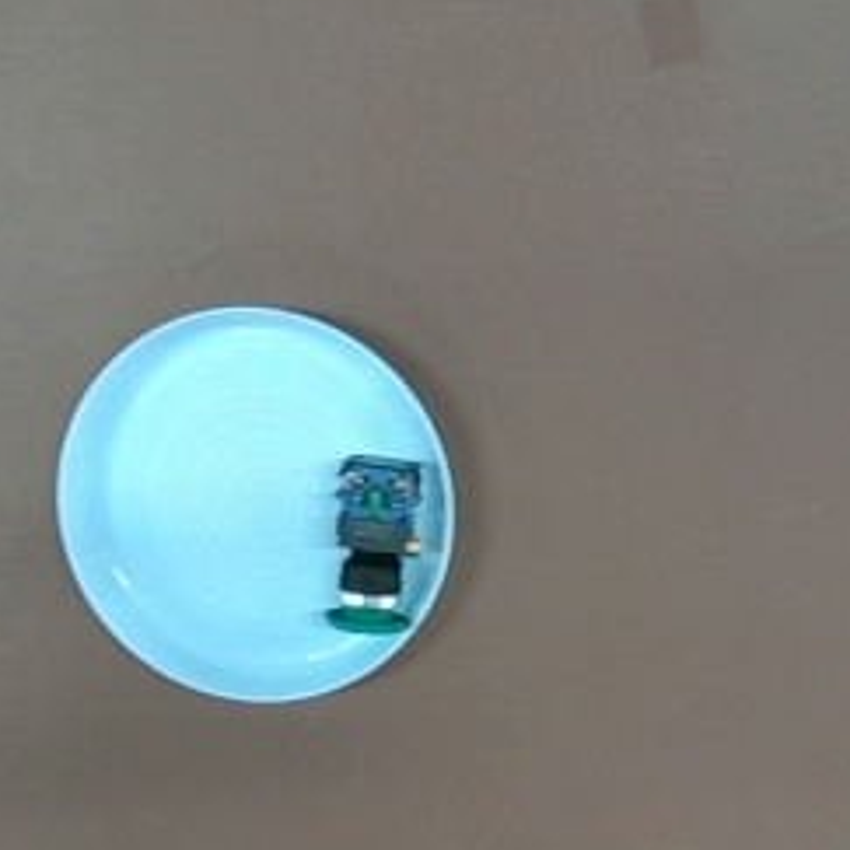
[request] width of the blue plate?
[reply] 185 mm
